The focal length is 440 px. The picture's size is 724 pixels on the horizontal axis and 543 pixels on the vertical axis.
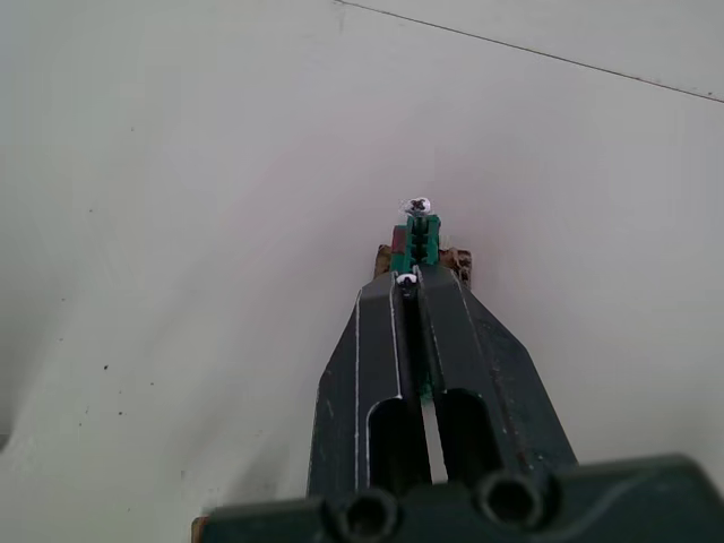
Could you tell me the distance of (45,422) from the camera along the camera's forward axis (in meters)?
0.107

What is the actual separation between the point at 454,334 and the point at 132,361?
0.086 metres

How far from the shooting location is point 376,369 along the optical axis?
6.6 cm

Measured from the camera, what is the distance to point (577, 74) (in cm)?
15.8

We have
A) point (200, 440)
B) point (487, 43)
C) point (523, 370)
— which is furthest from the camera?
point (487, 43)

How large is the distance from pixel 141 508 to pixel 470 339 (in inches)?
3.28

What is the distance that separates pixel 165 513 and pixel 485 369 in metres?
0.079

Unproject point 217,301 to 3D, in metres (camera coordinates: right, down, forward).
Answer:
(-0.039, 0.009, 0.118)

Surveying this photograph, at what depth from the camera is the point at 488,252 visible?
0.121 meters

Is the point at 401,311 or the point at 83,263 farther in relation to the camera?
the point at 83,263

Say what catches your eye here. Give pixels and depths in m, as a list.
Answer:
- small screw (405, 277): 0.094 m

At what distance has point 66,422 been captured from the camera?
0.349 feet

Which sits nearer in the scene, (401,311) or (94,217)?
(401,311)

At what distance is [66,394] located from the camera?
0.358ft

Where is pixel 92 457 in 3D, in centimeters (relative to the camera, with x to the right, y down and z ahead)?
(-6.4, 4.5, 10.3)

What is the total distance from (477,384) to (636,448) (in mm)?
61

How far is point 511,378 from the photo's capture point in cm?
6.2

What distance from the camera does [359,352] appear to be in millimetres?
70
